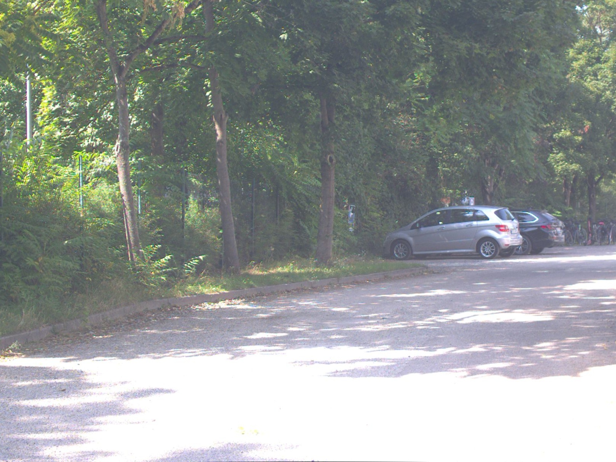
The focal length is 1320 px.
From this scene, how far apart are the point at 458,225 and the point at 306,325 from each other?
934 inches

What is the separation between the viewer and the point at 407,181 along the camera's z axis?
1755 inches

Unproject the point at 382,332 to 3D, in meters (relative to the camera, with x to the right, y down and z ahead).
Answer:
(0.87, 1.17, 15.30)

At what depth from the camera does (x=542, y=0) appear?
1041 inches

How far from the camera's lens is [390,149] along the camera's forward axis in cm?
3923

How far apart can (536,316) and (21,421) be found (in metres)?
8.68

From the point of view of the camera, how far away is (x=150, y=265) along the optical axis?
1915cm

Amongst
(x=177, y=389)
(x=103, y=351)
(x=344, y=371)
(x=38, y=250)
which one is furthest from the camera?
(x=38, y=250)

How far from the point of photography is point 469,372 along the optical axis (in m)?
11.9

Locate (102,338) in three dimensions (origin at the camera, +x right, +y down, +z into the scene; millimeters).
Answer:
(-2315, 1203, 14843)

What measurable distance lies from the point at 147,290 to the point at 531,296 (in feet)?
19.7

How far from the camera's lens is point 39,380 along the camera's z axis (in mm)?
11618

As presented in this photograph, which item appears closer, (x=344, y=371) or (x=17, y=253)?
(x=344, y=371)

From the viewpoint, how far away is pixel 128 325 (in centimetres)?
1627

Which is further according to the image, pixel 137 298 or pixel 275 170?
pixel 275 170

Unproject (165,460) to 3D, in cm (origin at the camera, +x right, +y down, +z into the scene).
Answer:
(-88, 140, 810)

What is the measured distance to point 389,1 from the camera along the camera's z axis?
78.2 ft

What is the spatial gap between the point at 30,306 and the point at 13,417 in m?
5.39

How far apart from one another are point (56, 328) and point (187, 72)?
1201cm

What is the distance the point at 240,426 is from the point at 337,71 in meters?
17.3

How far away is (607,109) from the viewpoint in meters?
60.2

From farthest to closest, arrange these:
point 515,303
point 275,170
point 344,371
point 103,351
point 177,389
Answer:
1. point 275,170
2. point 515,303
3. point 103,351
4. point 344,371
5. point 177,389

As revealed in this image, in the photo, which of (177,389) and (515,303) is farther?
(515,303)
